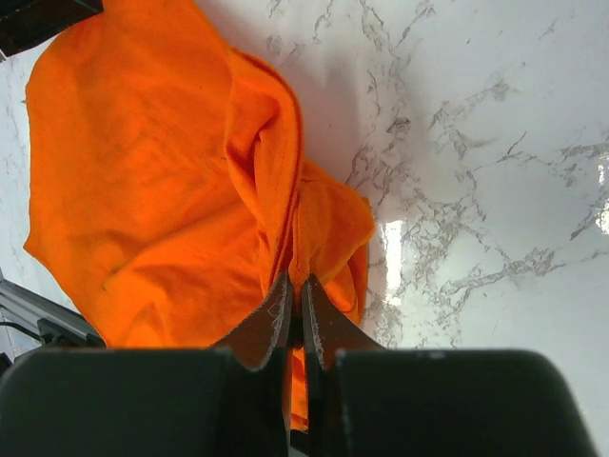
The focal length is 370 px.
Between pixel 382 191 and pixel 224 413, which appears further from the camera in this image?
pixel 382 191

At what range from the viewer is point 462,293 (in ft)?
0.663

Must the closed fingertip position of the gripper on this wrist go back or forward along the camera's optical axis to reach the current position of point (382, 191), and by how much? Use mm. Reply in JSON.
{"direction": "forward", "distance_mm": 65}

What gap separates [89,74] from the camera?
0.340m

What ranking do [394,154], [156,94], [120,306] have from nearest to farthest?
[394,154]
[156,94]
[120,306]

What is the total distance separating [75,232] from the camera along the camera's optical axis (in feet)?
1.423

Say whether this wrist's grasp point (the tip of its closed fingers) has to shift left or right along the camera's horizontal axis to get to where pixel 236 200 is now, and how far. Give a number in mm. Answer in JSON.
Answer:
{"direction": "left", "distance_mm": 47}

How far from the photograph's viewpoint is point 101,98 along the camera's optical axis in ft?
1.117

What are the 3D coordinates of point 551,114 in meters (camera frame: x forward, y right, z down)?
(0.160, 0.108, -0.050)

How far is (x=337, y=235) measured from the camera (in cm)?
19.3

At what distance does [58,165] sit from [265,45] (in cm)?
32.0

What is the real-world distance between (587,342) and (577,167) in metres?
0.083

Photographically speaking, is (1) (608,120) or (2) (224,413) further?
(1) (608,120)

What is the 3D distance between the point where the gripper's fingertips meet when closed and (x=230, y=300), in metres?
0.163

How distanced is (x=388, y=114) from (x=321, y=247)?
8.3cm

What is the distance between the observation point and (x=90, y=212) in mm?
406

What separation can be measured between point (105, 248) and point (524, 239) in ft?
1.280

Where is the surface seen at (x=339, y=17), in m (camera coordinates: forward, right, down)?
(0.202, 0.020, -0.116)

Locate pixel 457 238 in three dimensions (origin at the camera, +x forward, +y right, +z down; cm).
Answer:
(19.6, 8.2, 0.5)

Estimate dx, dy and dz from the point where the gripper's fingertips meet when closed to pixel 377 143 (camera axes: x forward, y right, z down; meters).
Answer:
(0.059, 0.044, -0.069)

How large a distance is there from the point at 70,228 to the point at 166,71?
10.22 inches

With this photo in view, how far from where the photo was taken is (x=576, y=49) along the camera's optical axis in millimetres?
150

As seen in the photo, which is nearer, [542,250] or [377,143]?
[542,250]

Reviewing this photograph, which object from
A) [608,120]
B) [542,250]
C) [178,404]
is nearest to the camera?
[178,404]

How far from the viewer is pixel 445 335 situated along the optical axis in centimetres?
21.3

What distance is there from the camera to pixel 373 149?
21.0cm

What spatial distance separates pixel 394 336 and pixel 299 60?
0.180m
